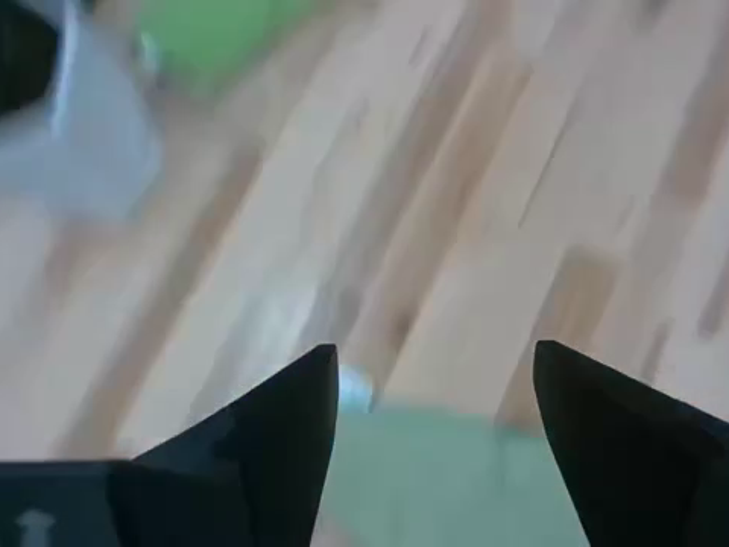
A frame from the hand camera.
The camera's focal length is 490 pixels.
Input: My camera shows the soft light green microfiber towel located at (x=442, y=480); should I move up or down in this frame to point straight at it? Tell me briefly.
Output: Down, as the camera sees it.
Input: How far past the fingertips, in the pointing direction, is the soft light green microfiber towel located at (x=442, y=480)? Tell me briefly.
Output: Roughly 0.200 meters ahead of the tips.
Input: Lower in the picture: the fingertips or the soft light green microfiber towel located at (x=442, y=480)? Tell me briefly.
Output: The soft light green microfiber towel located at (x=442, y=480) is lower in the picture.
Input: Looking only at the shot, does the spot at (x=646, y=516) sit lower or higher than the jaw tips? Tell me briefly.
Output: In the shot, the spot at (x=646, y=516) appears lower than the jaw tips.
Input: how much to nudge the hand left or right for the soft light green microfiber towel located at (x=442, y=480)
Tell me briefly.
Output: About 0.030 meters right.
